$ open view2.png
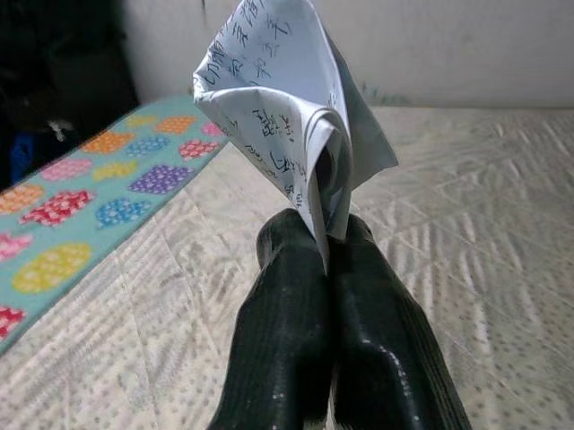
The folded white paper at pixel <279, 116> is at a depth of 4in.
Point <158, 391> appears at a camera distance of 18in.
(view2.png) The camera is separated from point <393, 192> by 31in.
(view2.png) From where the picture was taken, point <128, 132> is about 47in away.
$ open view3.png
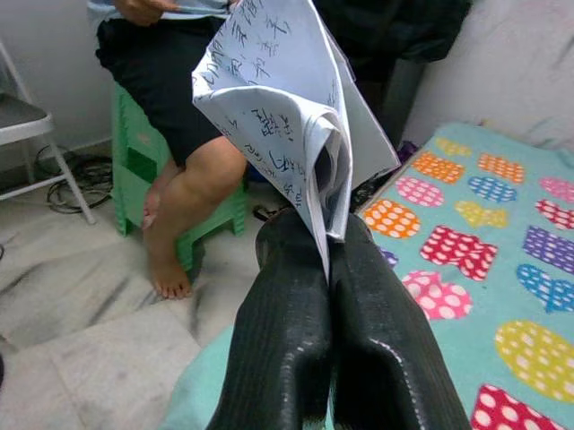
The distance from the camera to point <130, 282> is 40in.
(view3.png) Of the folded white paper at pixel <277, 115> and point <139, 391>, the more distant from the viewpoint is point <139, 391>.
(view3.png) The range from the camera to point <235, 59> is 4in.
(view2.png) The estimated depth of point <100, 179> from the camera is 38in.
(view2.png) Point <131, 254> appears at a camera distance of 28in.
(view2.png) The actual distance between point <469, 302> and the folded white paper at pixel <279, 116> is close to 22in.
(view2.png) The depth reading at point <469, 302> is 21in.
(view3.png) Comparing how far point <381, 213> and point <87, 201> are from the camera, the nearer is point <381, 213>.
